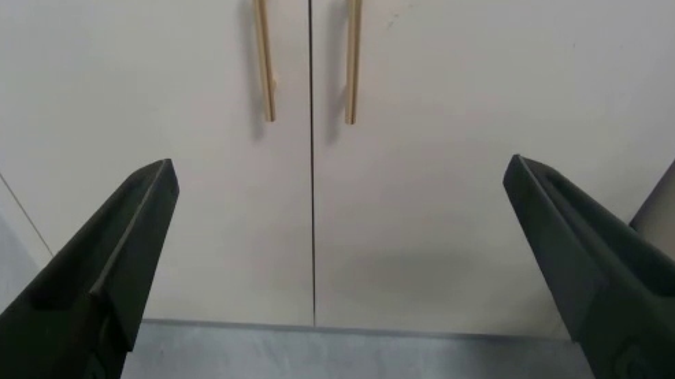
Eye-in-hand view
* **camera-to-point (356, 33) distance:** 37 centimetres
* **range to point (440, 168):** 49 centimetres
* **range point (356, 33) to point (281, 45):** 7 centimetres
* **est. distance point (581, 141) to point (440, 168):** 14 centimetres
